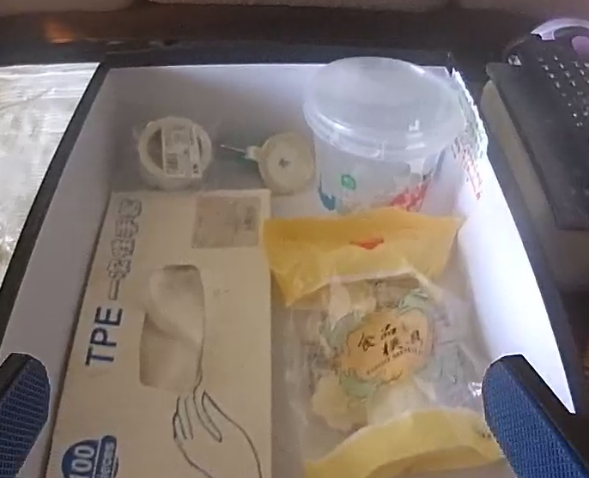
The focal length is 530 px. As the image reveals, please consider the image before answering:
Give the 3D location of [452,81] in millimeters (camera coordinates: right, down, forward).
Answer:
(118, -115, 368)

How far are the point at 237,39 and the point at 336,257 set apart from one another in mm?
801

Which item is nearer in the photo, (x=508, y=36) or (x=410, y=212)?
(x=410, y=212)

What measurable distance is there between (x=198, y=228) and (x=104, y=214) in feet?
0.25

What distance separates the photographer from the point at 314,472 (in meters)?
0.27

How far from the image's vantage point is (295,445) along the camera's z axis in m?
0.29

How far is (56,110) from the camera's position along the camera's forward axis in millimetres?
519

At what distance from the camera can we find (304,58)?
0.40 metres

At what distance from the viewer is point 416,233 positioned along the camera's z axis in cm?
36.3

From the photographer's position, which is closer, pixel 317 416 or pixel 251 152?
pixel 317 416

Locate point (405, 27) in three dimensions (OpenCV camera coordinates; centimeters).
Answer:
(22.9, -42.4, 99.3)

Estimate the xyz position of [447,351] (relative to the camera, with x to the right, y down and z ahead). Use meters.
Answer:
(0.092, 0.068, 0.303)

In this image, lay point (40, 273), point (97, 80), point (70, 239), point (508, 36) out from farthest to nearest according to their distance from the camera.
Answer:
1. point (508, 36)
2. point (97, 80)
3. point (70, 239)
4. point (40, 273)

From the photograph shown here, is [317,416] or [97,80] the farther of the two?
[97,80]

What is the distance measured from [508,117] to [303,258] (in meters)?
0.18

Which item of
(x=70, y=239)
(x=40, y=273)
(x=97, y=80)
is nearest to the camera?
(x=40, y=273)

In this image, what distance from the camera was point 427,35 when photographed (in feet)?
3.30

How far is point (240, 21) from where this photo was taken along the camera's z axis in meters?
0.99

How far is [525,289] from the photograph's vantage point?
10.69 inches

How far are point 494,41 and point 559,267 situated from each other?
85.0cm

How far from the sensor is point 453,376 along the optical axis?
291mm

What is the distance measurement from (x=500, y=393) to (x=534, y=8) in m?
1.08
